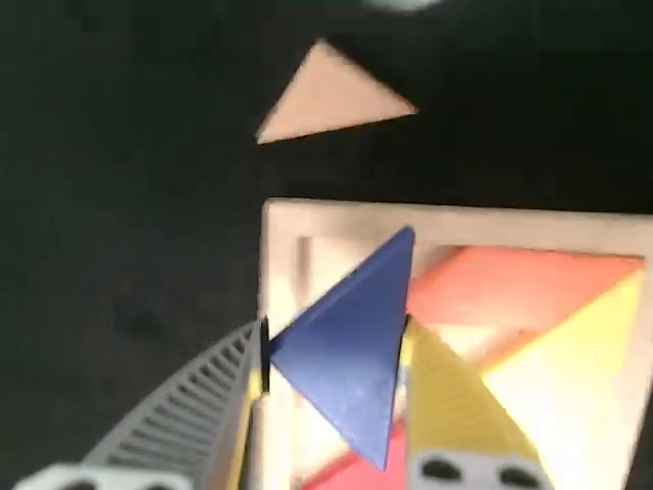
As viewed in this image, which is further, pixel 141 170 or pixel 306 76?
pixel 141 170

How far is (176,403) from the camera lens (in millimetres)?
88

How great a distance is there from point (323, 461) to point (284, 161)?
111mm

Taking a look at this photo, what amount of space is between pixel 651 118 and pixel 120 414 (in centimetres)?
20.6

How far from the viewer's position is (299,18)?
125mm

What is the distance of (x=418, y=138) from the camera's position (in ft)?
0.43

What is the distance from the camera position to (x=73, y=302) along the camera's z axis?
0.17 metres

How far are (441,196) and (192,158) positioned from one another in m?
0.08

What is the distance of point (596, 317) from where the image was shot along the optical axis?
0.13 metres

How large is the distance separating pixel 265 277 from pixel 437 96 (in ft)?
0.24

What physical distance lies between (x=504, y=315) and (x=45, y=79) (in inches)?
6.19

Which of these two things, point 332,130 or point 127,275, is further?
point 127,275

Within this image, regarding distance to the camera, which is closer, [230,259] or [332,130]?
[332,130]

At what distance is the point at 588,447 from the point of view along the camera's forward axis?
146 mm

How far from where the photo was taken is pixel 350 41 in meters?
0.12

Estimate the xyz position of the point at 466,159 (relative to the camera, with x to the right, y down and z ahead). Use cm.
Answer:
(4.2, -2.2, 12.9)

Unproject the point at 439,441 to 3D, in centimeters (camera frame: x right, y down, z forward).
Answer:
(2.1, 3.5, 8.1)

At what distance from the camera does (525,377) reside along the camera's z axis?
0.462 feet

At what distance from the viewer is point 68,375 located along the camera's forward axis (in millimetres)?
187

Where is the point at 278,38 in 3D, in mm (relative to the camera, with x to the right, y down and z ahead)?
(-10, -55, 128)

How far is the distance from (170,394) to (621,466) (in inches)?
5.64
